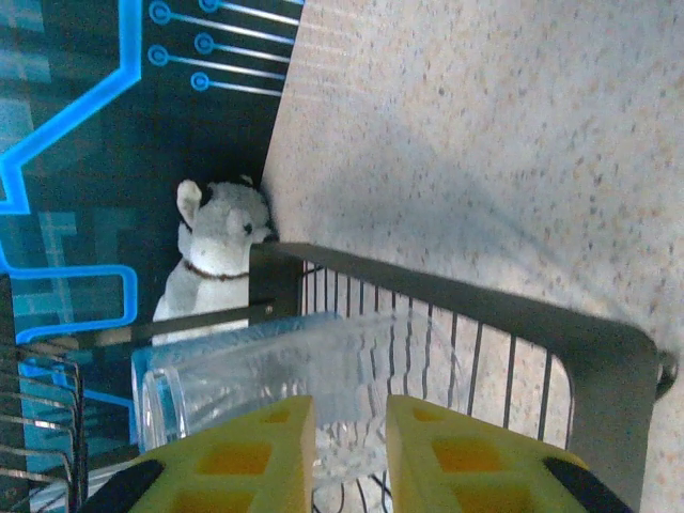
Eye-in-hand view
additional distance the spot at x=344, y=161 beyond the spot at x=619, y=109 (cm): 18.4
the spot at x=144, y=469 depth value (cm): 6.1
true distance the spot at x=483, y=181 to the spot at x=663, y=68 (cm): 8.8
